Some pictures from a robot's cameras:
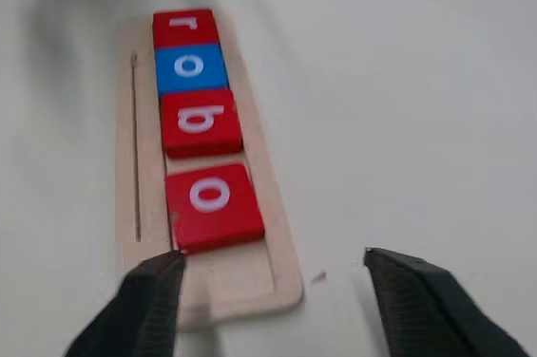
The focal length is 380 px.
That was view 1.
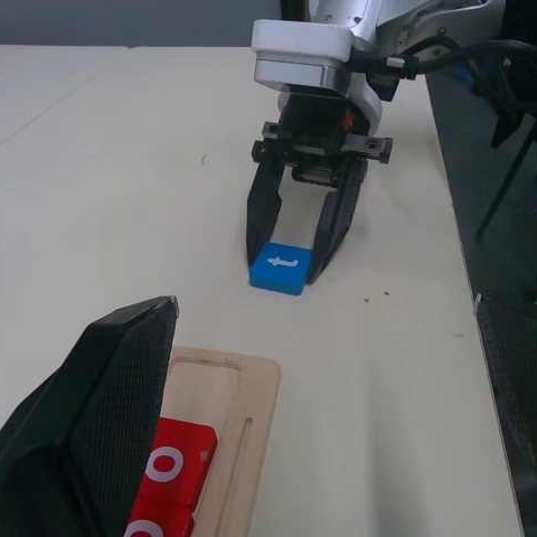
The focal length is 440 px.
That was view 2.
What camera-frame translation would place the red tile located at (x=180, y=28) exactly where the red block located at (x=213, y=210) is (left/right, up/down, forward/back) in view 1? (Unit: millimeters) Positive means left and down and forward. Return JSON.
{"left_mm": -21, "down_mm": 95, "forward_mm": -50}
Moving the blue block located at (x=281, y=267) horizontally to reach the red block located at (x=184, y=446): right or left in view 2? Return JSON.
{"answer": "left"}
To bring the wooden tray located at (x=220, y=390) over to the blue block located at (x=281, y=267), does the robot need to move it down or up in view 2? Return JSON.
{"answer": "up"}
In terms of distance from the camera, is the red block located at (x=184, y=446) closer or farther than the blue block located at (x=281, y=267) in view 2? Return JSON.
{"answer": "closer"}
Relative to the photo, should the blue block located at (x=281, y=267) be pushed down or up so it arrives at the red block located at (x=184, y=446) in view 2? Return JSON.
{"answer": "down"}
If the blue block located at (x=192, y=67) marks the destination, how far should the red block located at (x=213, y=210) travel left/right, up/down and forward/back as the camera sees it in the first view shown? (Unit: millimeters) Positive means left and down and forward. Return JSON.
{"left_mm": 12, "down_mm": -68, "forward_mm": 36}
